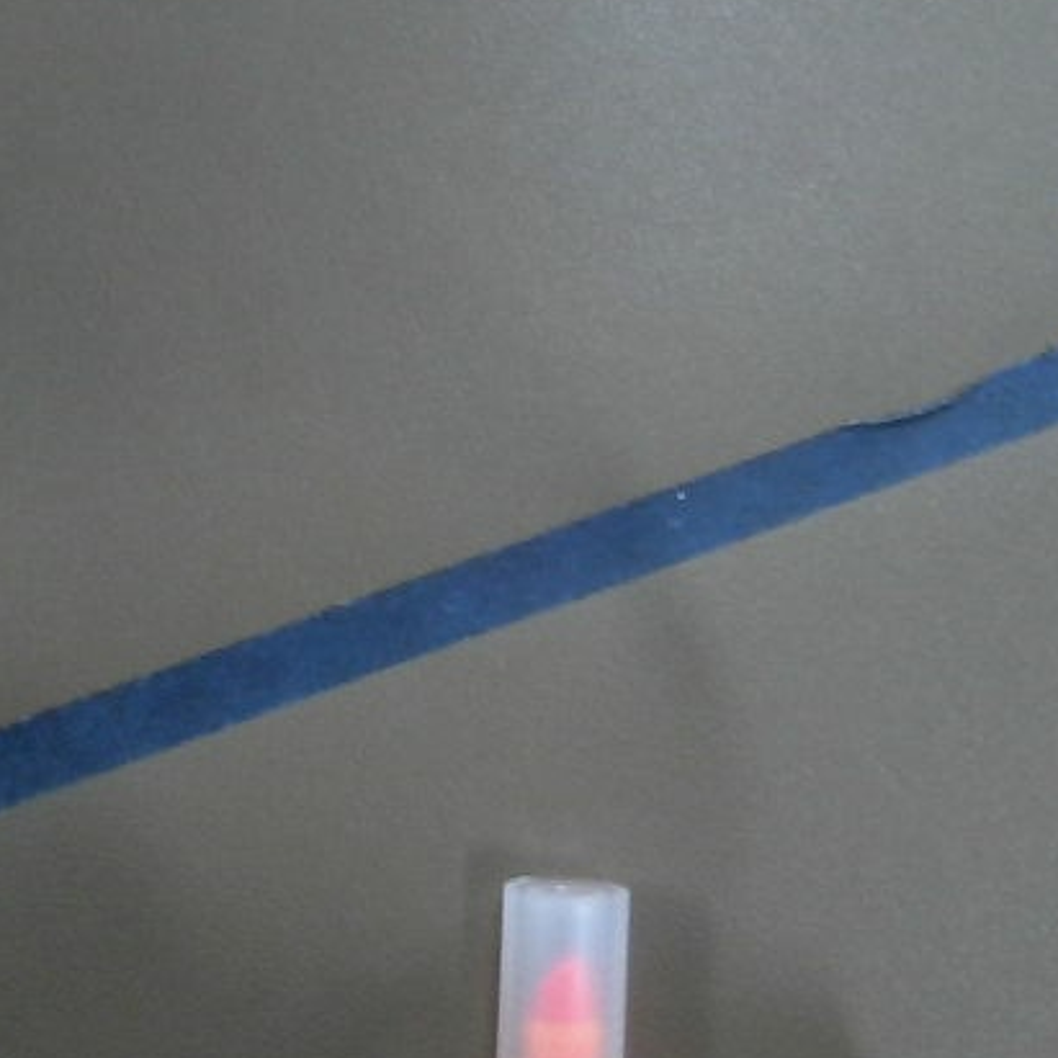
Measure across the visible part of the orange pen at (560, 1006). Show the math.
True span ≈ 1.5 cm
Edges: (500, 1005), (624, 1009)
Apparent span = √((624 − 500)² + (1009 − 1005)²) = 124 px
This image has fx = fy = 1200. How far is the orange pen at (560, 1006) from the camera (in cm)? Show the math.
Distance = focal length × true span ÷ apparent span = 1200 × 1.5 ÷ 124 = 14.5 cm
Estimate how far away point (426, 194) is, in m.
0.168
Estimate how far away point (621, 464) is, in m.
0.164
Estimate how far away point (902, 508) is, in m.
0.165
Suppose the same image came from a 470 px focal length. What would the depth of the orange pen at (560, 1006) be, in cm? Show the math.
Distance = focal length × true span ÷ apparent span = 470 × 1.5 ÷ 124 = 5.7 cm
